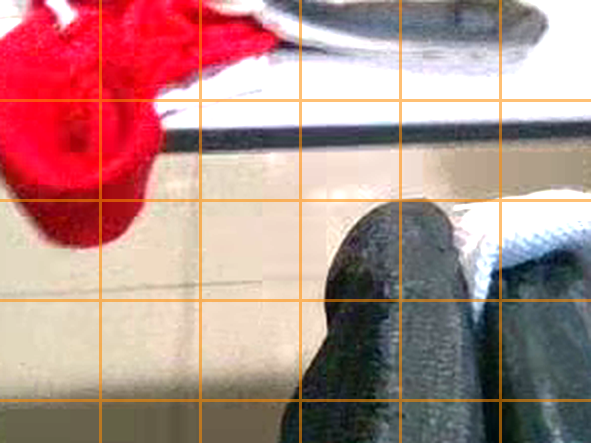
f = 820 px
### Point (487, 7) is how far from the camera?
0.492 metres.

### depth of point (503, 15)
0.495 metres.

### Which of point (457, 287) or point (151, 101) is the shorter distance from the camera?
Point (457, 287).

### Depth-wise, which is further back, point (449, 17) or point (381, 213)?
Point (449, 17).

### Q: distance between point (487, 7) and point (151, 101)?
0.216 metres.

